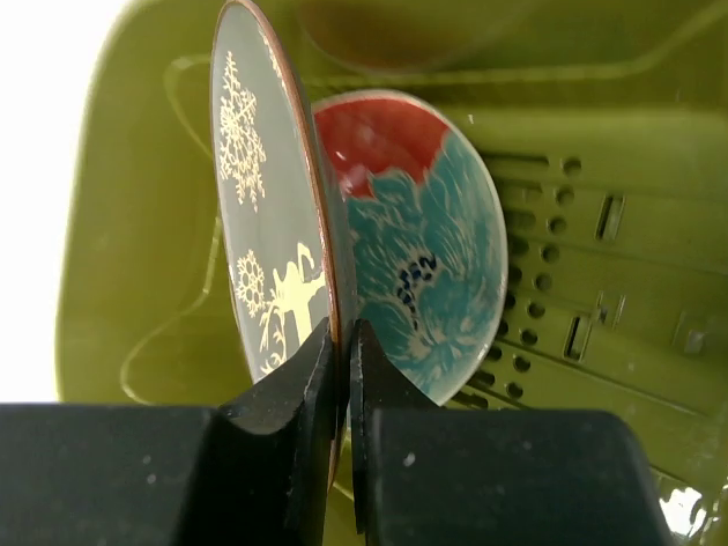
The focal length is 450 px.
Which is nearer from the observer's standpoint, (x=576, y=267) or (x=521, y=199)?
(x=576, y=267)

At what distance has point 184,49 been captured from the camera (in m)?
0.28

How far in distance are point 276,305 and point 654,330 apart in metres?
0.18

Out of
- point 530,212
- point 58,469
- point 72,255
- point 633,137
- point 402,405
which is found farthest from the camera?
point 72,255

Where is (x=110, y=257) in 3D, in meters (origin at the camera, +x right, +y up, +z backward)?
(-0.180, 0.011, -0.319)

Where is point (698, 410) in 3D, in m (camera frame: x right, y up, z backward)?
(0.148, -0.061, -0.197)

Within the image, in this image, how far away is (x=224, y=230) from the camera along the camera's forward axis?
0.26m

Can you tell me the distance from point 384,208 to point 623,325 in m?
0.15

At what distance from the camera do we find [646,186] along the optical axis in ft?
0.71

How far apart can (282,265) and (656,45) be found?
0.556 feet

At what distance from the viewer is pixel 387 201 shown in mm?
295

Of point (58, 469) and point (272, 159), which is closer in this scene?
point (58, 469)

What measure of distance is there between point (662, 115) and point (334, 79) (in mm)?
187

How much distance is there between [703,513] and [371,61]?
0.27 m

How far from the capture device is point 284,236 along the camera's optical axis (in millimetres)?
194

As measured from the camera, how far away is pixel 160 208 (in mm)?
336

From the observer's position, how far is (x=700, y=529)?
0.20 m

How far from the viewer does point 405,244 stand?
0.29 metres

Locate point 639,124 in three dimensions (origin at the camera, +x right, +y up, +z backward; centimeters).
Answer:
(13.5, 7.3, -21.9)

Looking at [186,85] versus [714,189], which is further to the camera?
[186,85]

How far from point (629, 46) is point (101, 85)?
0.960 feet

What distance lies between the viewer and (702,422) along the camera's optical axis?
197 mm

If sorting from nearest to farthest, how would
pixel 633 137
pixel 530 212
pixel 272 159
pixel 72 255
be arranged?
pixel 272 159 < pixel 633 137 < pixel 530 212 < pixel 72 255
